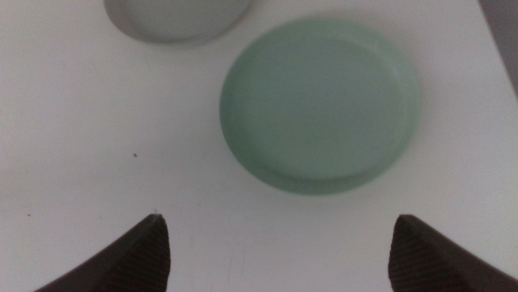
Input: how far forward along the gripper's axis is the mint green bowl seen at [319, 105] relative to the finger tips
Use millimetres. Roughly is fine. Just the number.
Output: 250
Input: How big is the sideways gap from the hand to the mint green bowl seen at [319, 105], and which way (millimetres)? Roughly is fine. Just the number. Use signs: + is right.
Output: 53
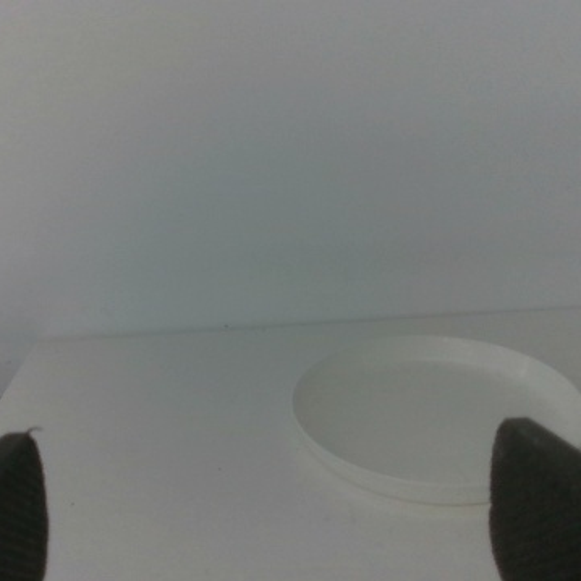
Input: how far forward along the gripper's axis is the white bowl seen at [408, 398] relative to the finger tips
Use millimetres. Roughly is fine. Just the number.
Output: 344
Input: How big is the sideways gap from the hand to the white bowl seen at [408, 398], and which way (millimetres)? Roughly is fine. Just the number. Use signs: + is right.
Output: 110
